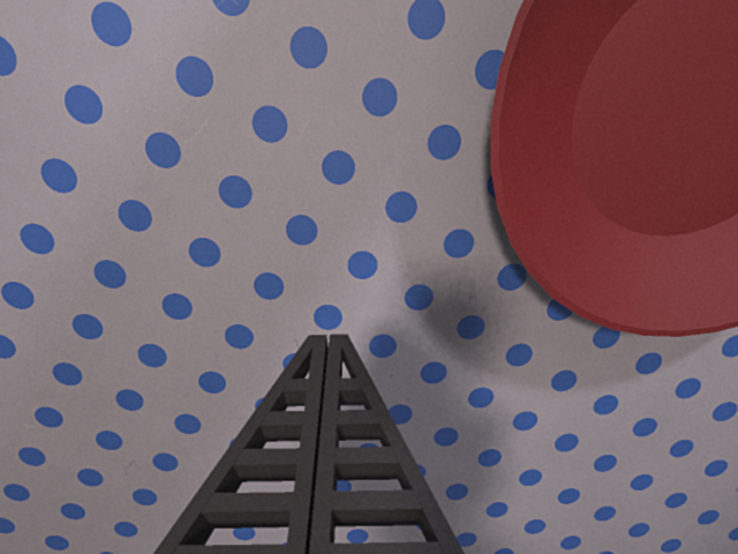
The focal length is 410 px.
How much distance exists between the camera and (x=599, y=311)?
6.61 inches

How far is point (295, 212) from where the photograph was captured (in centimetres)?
17.0

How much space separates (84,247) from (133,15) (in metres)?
0.093

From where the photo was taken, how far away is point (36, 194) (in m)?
0.163

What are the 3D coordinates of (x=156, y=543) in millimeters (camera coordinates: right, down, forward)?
(-128, 160, 245)

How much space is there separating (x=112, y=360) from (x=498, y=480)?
0.217 meters

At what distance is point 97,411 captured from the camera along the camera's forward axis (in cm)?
20.6

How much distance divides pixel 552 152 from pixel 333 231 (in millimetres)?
92

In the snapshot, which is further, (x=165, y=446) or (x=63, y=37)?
(x=165, y=446)

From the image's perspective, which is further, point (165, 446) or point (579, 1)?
point (165, 446)

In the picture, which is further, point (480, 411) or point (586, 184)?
point (480, 411)

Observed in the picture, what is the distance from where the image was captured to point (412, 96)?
0.155 meters

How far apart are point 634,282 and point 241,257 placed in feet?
0.555

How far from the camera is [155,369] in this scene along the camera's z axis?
19.8 centimetres

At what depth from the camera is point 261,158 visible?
6.35 inches

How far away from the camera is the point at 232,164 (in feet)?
0.531

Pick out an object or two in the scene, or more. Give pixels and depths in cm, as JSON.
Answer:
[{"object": "plate", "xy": [623, 159], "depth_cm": 16.3}]

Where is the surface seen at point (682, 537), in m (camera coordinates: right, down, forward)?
(0.202, 0.168, 0.262)
